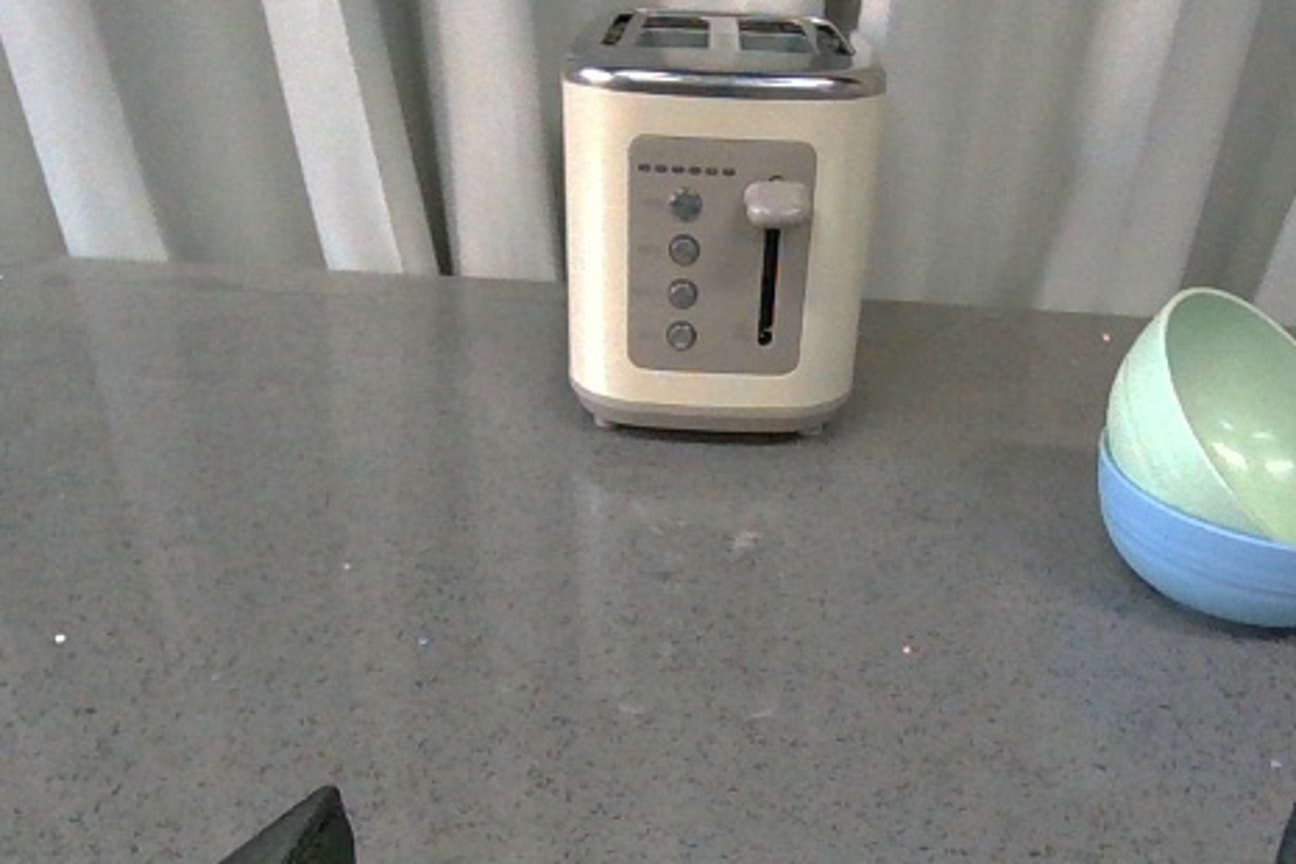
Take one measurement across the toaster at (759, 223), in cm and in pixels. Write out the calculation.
True span ~ 14.2 cm
Endpoints: (566, 215), (867, 228)
Span in the image = sqrt((867 - 566)**2 + (228 - 215)**2) = 301 px
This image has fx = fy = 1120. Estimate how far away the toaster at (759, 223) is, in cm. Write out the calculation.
Distance = focal length * true span / span in the image = 1120 * 14.2 / 301 = 52.8 cm
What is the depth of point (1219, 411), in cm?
50.7
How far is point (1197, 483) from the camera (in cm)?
42.5
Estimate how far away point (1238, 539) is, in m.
0.423
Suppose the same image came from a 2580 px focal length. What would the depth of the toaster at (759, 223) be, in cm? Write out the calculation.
Distance = focal length * true span / span in the image = 2580 * 14.2 / 301 = 121.7 cm
